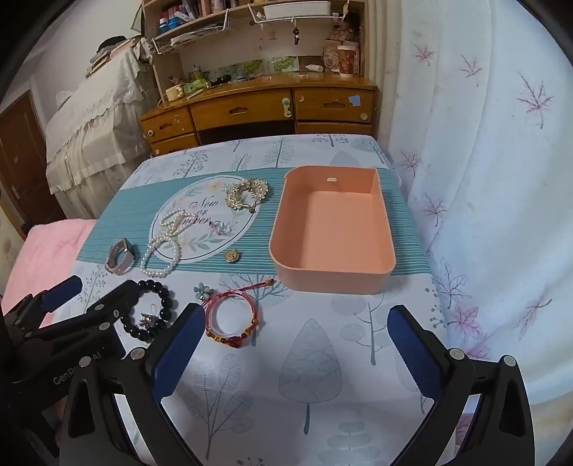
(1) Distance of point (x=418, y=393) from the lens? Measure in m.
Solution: 0.156
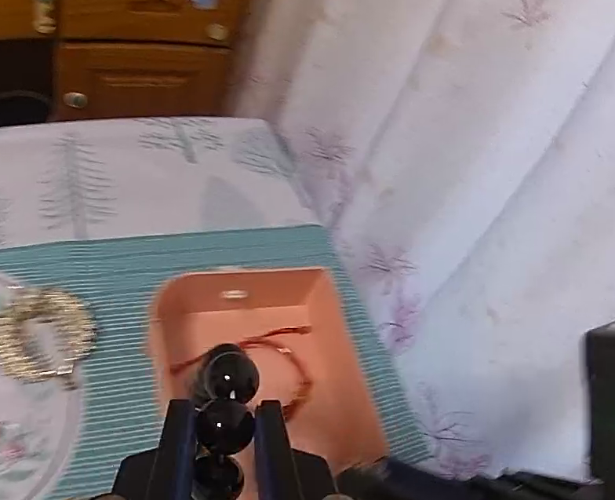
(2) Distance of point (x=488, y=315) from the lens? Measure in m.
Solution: 0.414
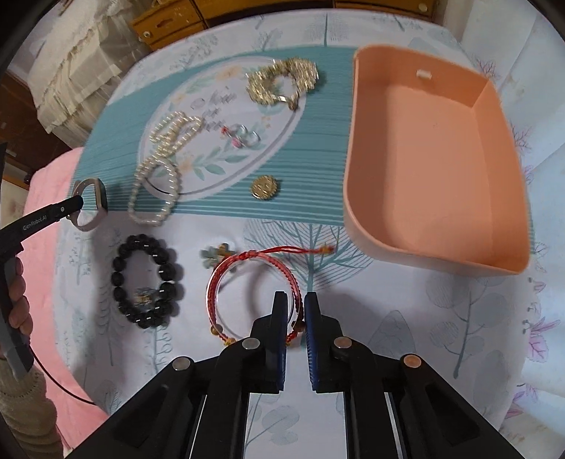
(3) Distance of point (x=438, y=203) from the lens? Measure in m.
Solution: 0.136
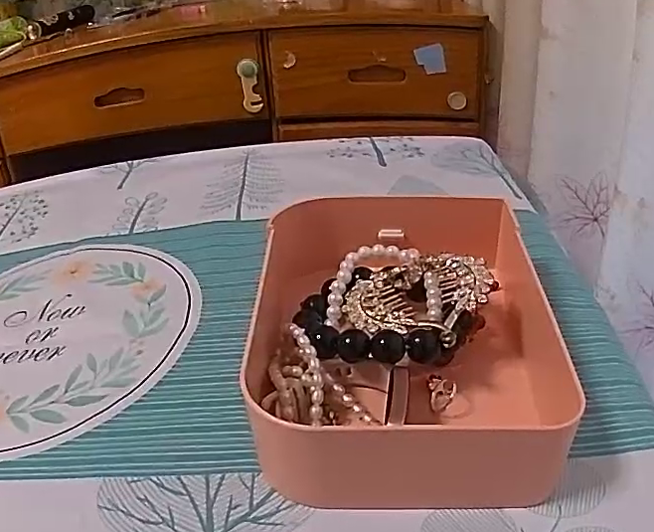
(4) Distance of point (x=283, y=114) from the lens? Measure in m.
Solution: 0.995
